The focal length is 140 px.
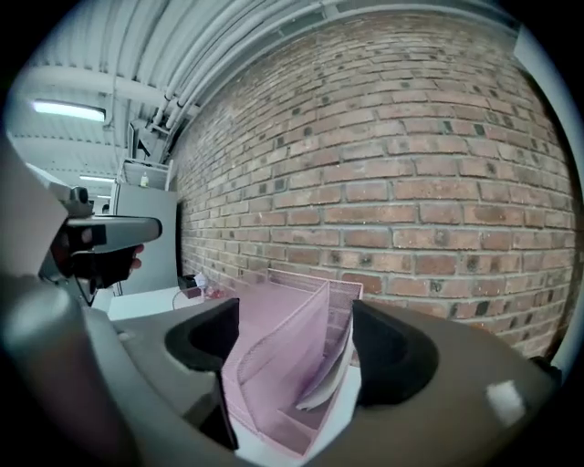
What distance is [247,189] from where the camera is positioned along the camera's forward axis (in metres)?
0.552

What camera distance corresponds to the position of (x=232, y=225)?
60.9cm

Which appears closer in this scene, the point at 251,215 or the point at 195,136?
the point at 251,215

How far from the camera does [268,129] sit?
0.493 m

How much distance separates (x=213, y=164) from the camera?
2.403ft

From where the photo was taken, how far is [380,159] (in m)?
0.293

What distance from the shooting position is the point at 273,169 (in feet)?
1.579

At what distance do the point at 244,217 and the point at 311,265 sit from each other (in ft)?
1.142

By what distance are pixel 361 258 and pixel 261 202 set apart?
39.0 centimetres

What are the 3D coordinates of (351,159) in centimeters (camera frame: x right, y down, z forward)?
(16.4, -20.3, 33.2)

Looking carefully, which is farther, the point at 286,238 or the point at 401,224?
the point at 286,238

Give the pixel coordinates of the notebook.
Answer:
[333,372]

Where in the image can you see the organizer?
(273, 365)

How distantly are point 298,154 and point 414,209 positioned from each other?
37.2 centimetres

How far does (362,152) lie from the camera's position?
0.315 metres

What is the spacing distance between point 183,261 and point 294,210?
119.0cm

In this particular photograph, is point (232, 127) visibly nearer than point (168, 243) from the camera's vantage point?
Yes

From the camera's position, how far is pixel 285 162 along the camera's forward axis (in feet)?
1.471

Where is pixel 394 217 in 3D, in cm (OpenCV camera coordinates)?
(24.6, -3.8, 28.3)
